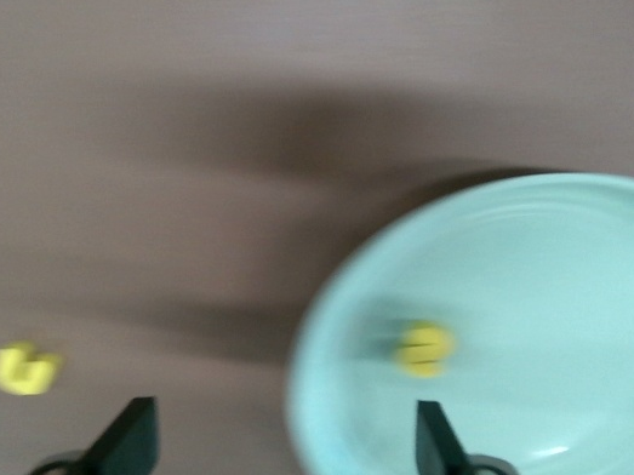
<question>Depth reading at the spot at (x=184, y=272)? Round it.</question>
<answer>about 21 centimetres</answer>
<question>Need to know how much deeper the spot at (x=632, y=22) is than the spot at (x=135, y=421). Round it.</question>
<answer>about 4 centimetres</answer>
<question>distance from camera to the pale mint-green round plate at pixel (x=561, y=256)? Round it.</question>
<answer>about 19 centimetres</answer>
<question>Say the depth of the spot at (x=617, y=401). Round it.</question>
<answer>about 21 centimetres</answer>
